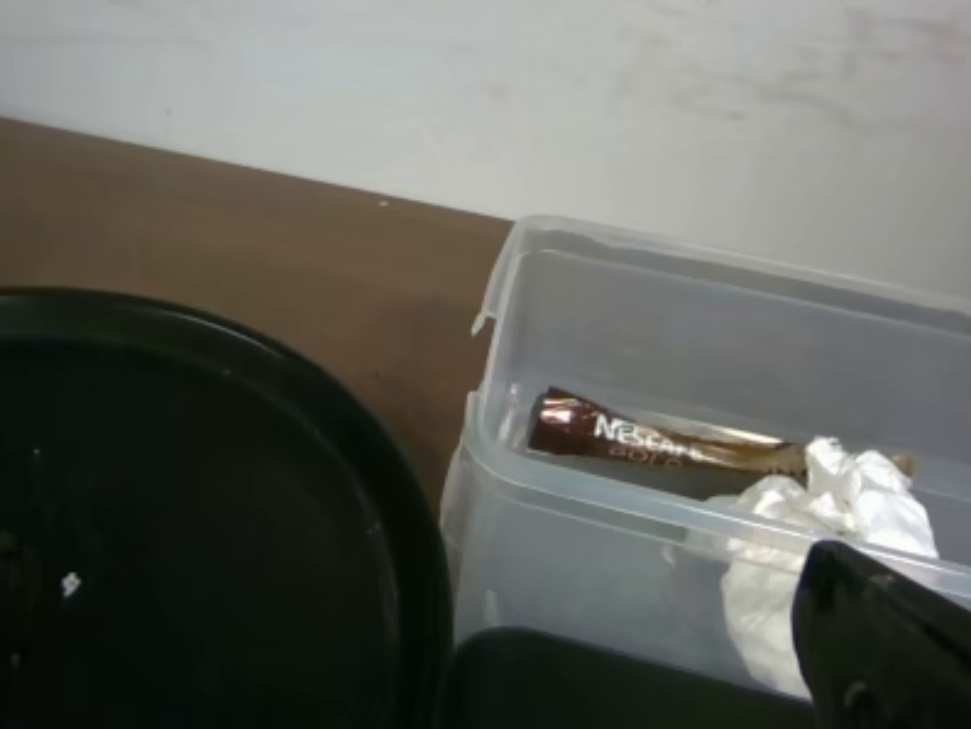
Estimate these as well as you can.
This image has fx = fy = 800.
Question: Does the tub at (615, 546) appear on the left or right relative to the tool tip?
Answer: Right.

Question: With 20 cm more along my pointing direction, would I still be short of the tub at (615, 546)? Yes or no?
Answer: No.

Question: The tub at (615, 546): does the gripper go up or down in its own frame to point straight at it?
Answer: Down.

